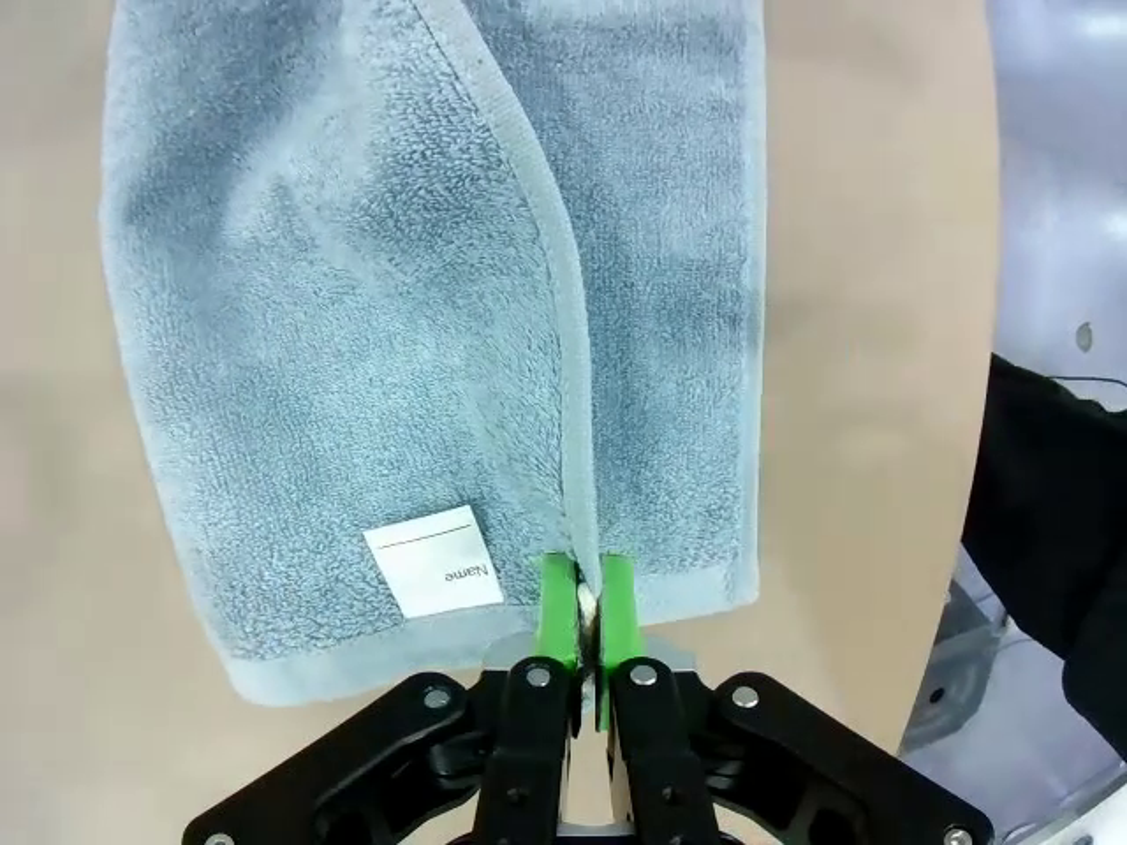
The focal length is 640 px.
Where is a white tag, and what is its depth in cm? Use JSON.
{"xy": [432, 558], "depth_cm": 17.9}
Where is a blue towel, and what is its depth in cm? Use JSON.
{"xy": [361, 198], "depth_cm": 14.9}
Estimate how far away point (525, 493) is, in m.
0.180
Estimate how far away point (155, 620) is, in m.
0.187
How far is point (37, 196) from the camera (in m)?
0.140
